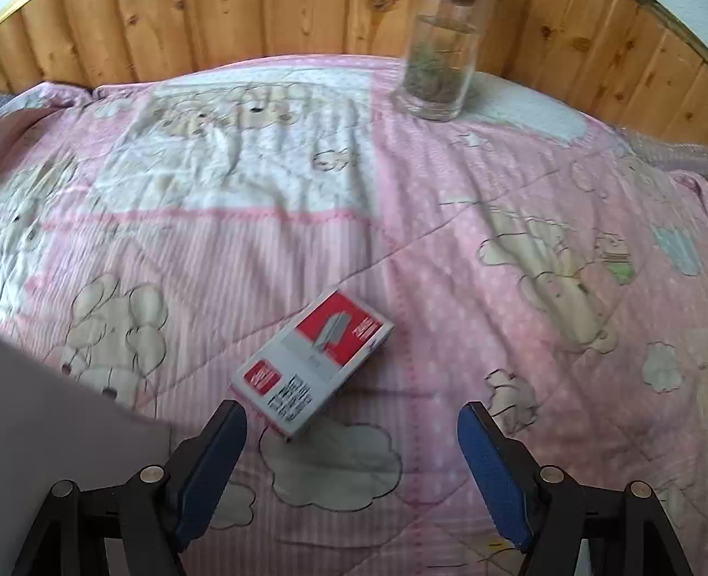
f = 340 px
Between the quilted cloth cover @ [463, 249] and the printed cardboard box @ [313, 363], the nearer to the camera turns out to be the printed cardboard box.
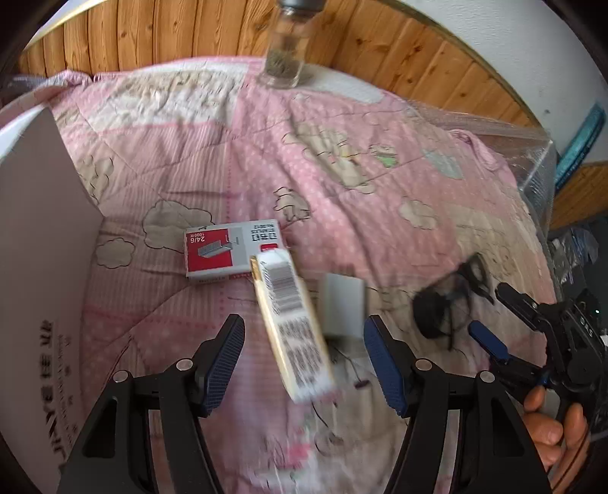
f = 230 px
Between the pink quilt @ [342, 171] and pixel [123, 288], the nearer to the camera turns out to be pixel [123, 288].
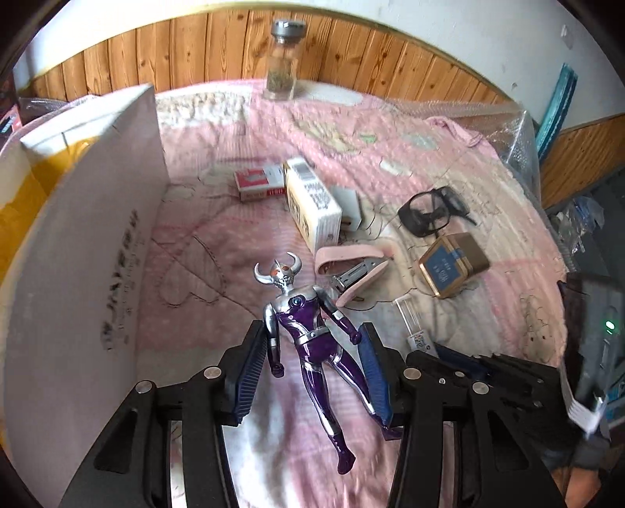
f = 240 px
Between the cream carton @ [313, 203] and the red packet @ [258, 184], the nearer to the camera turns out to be the cream carton.
